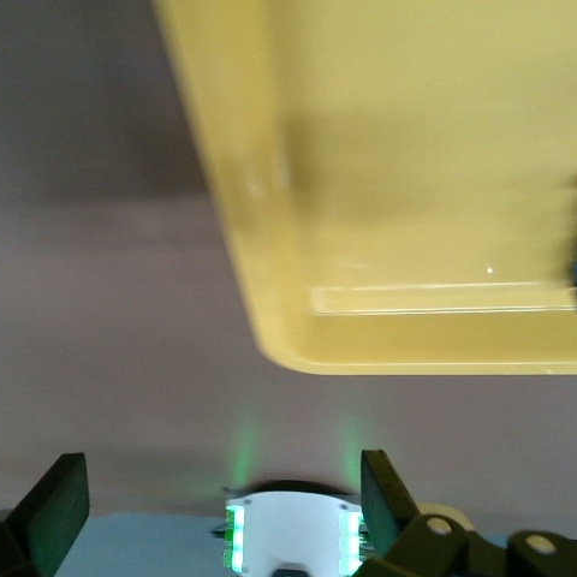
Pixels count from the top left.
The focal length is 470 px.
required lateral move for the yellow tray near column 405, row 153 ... right
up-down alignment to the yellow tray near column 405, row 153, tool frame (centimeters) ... up by 11.2
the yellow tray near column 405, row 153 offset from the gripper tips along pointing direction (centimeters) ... 3.8
